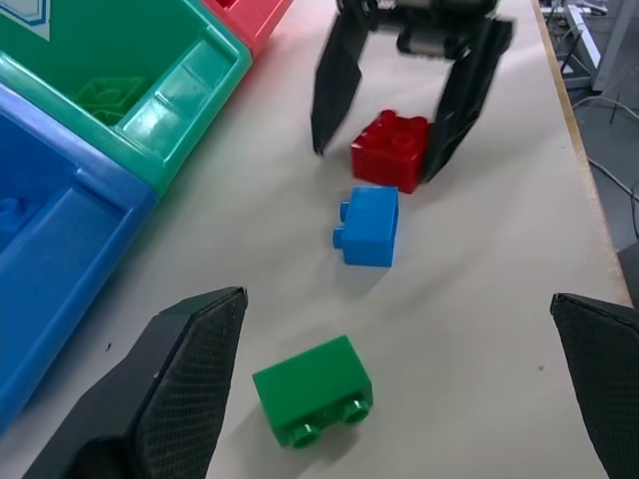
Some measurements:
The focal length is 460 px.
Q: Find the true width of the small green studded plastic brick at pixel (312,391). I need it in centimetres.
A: ~3.1 cm
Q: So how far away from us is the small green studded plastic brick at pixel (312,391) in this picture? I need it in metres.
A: ~0.134 m
